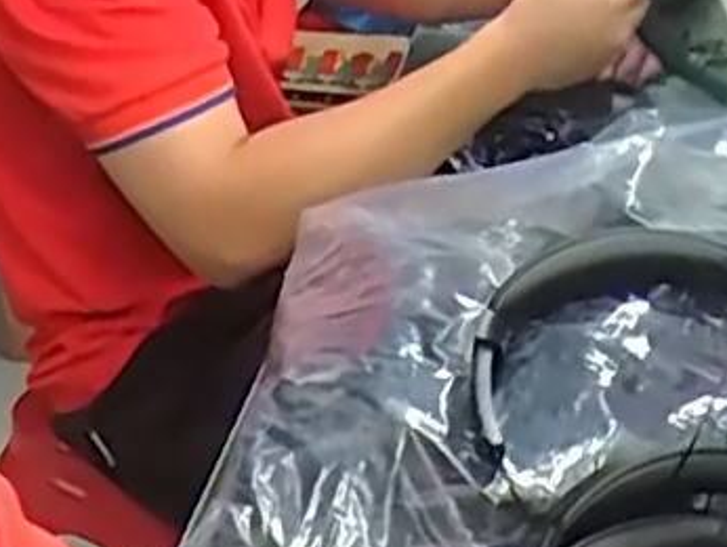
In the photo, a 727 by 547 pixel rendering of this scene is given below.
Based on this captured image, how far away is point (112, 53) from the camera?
82.6 centimetres

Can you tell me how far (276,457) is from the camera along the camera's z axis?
52.4 cm

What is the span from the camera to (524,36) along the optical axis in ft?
3.154

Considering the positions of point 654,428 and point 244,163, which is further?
point 244,163

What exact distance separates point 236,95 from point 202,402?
325 mm

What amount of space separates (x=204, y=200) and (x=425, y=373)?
342 mm

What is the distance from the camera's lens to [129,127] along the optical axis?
83.6cm

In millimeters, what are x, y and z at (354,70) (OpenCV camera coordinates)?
(-16, -339, 2100)

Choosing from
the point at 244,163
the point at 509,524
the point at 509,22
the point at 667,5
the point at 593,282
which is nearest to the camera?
the point at 509,524

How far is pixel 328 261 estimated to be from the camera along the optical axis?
693 mm

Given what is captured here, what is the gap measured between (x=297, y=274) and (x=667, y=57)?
0.474m

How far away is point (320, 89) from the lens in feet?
6.833

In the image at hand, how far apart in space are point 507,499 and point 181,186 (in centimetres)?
41.7

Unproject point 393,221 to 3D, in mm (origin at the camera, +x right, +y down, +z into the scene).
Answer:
(17, -28, 685)

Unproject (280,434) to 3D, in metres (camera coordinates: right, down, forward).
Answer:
(-0.035, 0.068, 0.537)

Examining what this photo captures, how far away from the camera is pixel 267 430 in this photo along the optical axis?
538 millimetres

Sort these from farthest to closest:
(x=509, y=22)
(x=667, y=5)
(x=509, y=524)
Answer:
1. (x=667, y=5)
2. (x=509, y=22)
3. (x=509, y=524)

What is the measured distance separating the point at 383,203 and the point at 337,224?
0.107ft

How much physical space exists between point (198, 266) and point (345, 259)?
0.677ft

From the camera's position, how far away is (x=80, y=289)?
1.015 meters

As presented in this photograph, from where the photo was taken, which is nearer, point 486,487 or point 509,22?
point 486,487

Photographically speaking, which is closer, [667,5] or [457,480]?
[457,480]

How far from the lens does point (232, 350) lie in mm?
1040
